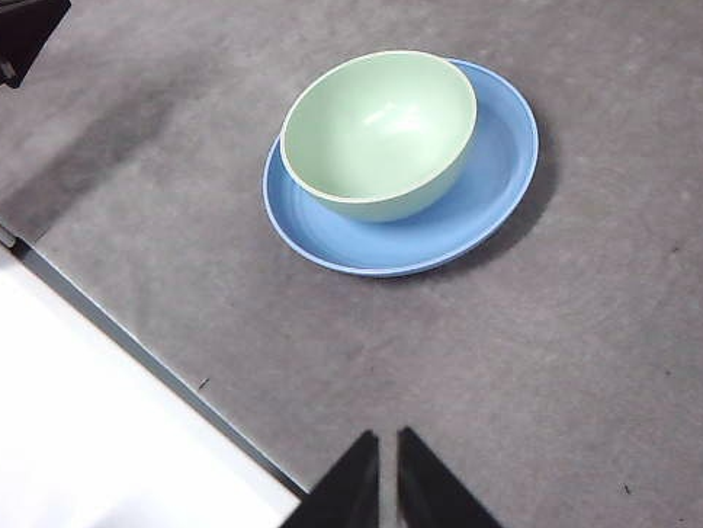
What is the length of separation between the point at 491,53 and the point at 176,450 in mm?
391

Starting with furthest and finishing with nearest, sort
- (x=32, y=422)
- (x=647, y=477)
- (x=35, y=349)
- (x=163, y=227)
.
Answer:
(x=163, y=227) > (x=35, y=349) > (x=32, y=422) > (x=647, y=477)

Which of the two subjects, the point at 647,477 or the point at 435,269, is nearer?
the point at 647,477

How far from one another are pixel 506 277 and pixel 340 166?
0.153 meters

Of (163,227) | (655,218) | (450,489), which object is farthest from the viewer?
(163,227)

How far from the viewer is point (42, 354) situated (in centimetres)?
48.5

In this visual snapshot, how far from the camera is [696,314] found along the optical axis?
0.377 m

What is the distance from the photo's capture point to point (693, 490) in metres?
0.327

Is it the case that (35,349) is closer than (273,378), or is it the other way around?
(273,378)

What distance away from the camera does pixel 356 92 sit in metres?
0.497

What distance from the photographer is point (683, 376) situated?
14.17 inches

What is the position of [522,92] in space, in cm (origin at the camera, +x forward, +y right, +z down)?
(51.2, 13.3, -13.4)

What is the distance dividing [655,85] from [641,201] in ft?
0.356

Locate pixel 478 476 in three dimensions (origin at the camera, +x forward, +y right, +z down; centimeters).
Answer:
(35.9, 7.1, 11.9)

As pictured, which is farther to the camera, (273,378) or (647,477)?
(273,378)

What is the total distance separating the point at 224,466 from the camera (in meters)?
0.400

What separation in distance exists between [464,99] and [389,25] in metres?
0.184

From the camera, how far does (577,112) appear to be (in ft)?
1.592

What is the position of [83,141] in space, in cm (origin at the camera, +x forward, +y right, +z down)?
(61.3, -24.1, -11.0)

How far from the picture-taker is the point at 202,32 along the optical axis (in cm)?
66.2

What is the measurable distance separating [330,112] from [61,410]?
0.282 m

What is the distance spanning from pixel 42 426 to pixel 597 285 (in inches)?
14.86

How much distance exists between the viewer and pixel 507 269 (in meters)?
0.426
